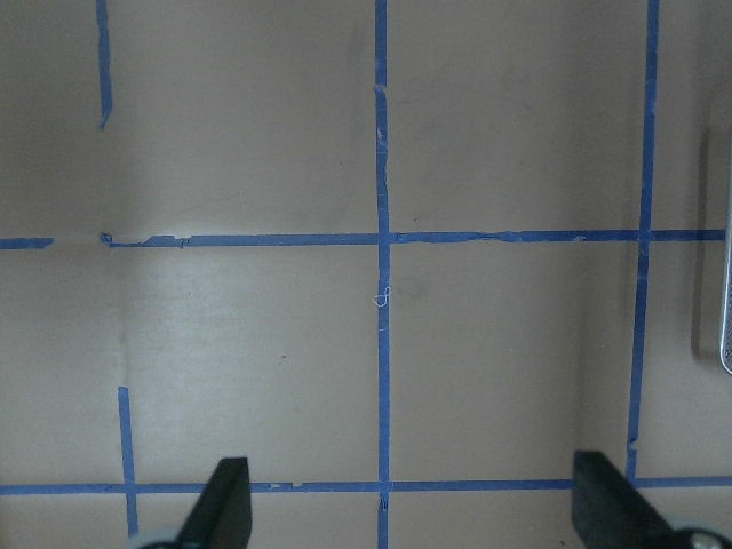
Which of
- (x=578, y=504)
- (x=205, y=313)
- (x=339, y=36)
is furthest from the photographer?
(x=205, y=313)

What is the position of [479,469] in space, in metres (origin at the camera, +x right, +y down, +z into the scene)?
(0.107, 0.187, 0.510)

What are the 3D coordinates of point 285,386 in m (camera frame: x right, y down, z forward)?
(-0.078, 0.105, 0.500)

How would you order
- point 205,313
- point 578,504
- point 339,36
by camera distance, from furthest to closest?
point 205,313, point 339,36, point 578,504

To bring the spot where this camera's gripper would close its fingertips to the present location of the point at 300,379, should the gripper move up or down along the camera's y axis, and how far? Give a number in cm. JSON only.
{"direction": "down", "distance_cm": 4.0}

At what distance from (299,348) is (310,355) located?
1.2 cm

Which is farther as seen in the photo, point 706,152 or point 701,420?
point 701,420

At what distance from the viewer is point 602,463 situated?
13.4 centimetres

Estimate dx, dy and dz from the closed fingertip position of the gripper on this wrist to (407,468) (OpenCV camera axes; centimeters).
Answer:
(2.6, 12.8, 35.0)

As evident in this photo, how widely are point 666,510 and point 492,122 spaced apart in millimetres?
409

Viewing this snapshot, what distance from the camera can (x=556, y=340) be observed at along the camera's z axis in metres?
0.495

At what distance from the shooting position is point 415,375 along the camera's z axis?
0.499m

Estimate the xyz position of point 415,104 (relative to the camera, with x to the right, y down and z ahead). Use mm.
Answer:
(42, -150, 469)

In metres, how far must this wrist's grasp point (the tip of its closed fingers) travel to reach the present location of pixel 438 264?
0.337

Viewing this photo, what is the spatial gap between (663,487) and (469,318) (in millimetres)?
255

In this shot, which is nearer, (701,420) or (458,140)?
(458,140)

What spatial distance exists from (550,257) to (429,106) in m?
0.175

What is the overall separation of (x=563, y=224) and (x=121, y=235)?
15.74 inches

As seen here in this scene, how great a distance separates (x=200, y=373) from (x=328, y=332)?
126mm

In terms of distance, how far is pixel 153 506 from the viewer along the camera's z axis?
51.4cm

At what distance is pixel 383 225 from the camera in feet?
1.580

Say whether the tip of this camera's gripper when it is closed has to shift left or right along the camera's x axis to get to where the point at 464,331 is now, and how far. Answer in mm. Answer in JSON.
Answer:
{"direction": "right", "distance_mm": 78}

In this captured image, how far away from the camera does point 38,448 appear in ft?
1.662

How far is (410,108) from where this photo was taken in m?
0.469

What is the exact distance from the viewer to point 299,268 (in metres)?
0.486

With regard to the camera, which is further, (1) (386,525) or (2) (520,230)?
(1) (386,525)

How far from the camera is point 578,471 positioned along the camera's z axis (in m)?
0.139
